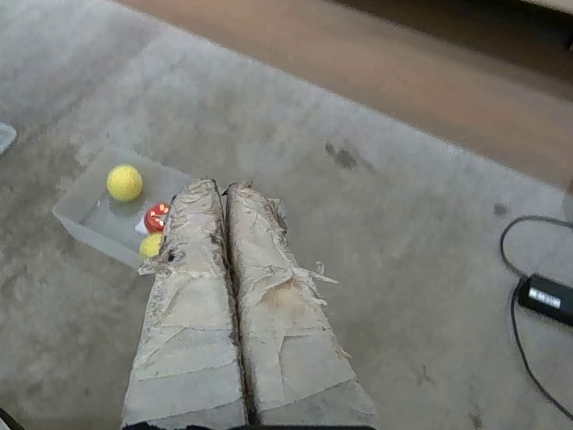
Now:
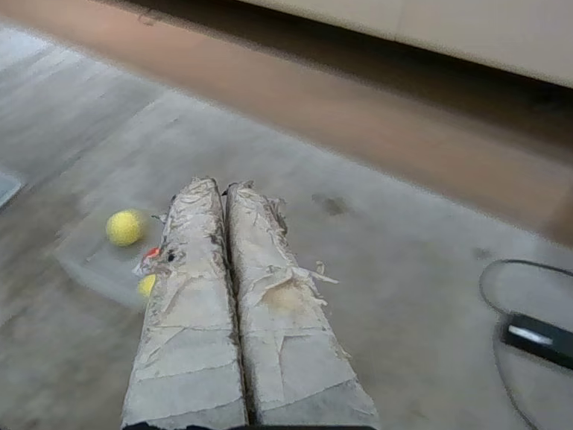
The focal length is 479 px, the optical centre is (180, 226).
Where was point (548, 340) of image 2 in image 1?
[565, 305]
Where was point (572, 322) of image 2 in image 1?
out of view
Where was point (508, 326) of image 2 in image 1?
[525, 287]
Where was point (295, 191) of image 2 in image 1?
[306, 141]
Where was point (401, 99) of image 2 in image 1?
[424, 37]
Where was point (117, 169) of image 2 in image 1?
[117, 117]
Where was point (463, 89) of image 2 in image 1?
[491, 25]
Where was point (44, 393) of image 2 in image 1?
[46, 355]
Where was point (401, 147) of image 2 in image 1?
[421, 92]
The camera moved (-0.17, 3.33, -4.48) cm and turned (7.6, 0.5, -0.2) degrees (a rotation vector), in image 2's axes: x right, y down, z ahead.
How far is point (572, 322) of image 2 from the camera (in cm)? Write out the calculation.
Same point in image 1: out of view, so can't triangulate
Depth ~ 79.5 cm
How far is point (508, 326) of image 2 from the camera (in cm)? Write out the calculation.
Same point in image 1: (525, 287)
Lens distortion: small
With the camera's turn undone = (525, 287) rotated by (-7.6, -0.5, 0.2) degrees = (527, 354)
Parallax in y = 354 - 326 = 28 px
Pixels from centre = 354 - 226 = 128 px
Depth = (focal length * move down - pixels from centre * move ahead) / parallax = (479 * 3.33 - 128 * (-4.48)) / 28 = (1595.07 - (-573.44)) / 28 = 2168.51 / 28 = 77.4 cm
